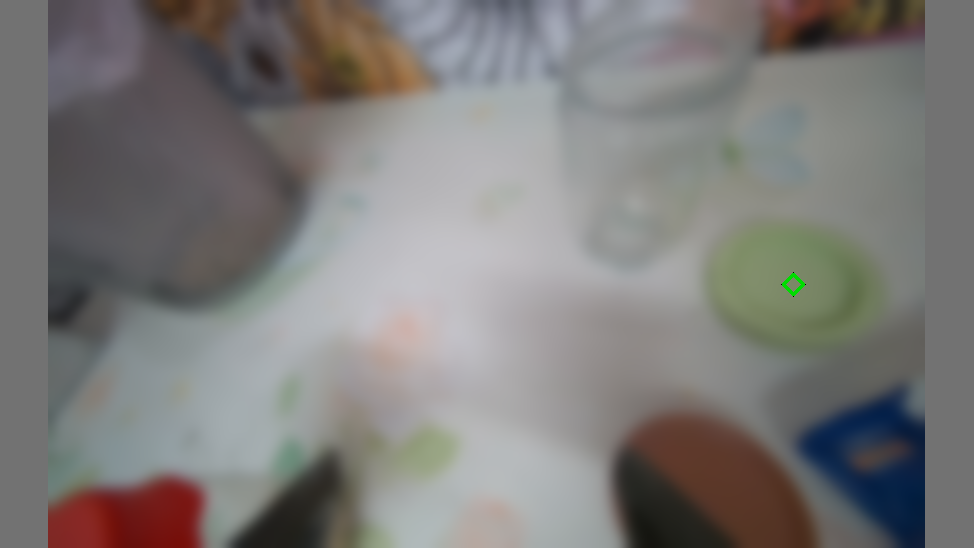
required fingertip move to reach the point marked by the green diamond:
19.7 centimeters right, then 0.3 centimeters up, then 11.3 centimeters forward
